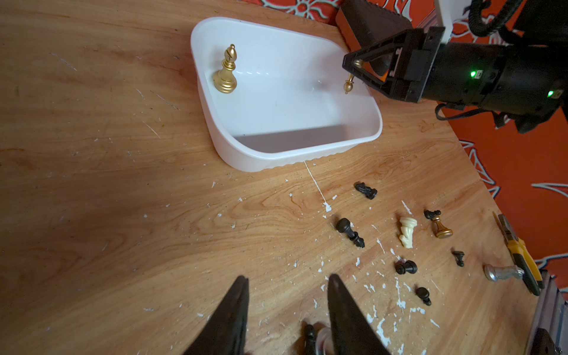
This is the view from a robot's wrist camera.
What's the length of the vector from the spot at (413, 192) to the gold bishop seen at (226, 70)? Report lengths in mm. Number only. 370
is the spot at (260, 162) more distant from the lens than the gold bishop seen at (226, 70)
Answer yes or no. no
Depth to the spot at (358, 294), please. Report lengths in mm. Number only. 245
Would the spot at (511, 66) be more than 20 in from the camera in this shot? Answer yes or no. no
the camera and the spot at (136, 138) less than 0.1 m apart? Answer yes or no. no
